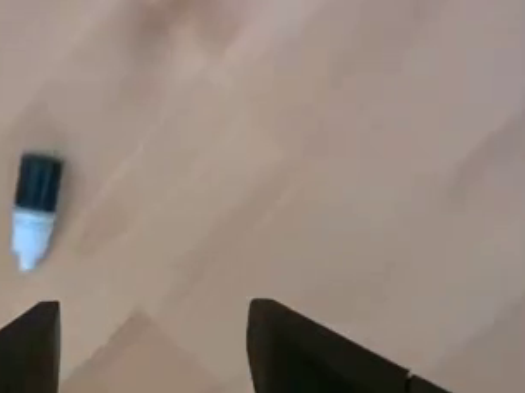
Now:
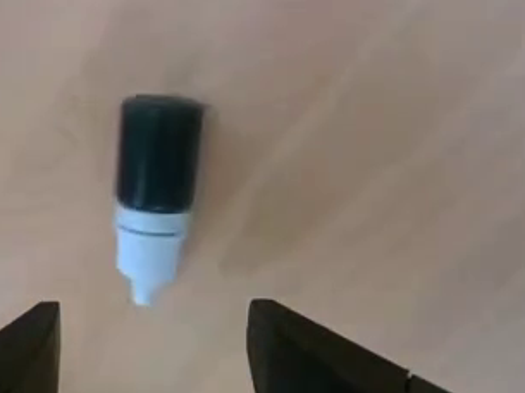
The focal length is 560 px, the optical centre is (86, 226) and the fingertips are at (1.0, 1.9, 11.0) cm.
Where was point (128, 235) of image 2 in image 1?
[20, 228]
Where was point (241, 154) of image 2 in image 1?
[83, 188]
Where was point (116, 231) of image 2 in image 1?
[13, 226]
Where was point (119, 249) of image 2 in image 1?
[14, 237]
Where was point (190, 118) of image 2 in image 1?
[58, 165]
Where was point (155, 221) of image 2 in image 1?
[34, 217]
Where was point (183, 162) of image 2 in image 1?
[53, 188]
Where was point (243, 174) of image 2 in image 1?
[84, 199]
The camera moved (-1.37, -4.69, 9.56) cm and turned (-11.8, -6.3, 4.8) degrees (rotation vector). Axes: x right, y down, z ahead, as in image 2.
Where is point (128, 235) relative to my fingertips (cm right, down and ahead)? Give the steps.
Match in image 1: (20, 228)
Lens distortion: small
Without the rotation = (20, 228) rotated by (11.8, 6.3, -4.8) degrees = (77, 115)
Parallax in y = 115 - 235 = -120 px
Pixels from centre = 115 - 226 = -111 px
Depth = (focal length * move down - pixels from centre * move ahead) / parallax = (560 * (-4.69) - (-111) * 9.56) / (-120) = (-2626.4 - (-1061.16)) / (-120) = -1565.24 / (-120) = 13.0 cm
Right of the camera = (x - centre x) * depth / focal length = (128 - 86) * 13.0 / 560 = 1.0 cm
Down from the camera = (y - centre y) * depth / focal length = (235 - 226) * 13.0 / 560 = 0.2 cm
Offset = (right, down, depth) - fingertips = (1.0, 0.2, 13.0) - (1.0, 1.9, 11.0) = (0.0, -1.7, 2.0) cm
Between the fingers? no
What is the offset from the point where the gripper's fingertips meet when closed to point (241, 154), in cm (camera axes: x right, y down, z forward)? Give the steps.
Match in image 1: (83, 188)
Lens distortion: small
Without the rotation = (83, 188) rotated by (11.8, 6.3, -4.8) degrees = (138, 66)
Parallax in x = 138 - 241 = -103 px
Pixels from centre = 138 - 86 = 52 px
Depth = (focal length * move right - pixels from centre * move ahead) / parallax = (560 * (-1.37) - 52 * 9.56) / (-103) = (-767.2 - 497.12) / (-103) = -1264.32 / (-103) = 12.3 cm
Right of the camera = (x - centre x) * depth / focal length = (241 - 86) * 12.3 / 560 = 3.4 cm
Down from the camera = (y - centre y) * depth / focal length = (154 - 226) * 12.3 / 560 = -1.6 cm
Offset = (right, down, depth) - fingertips = (3.4, -1.6, 12.3) - (1.0, 1.9, 11.0) = (2.4, -3.5, 1.3) cm
Between the fingers? no
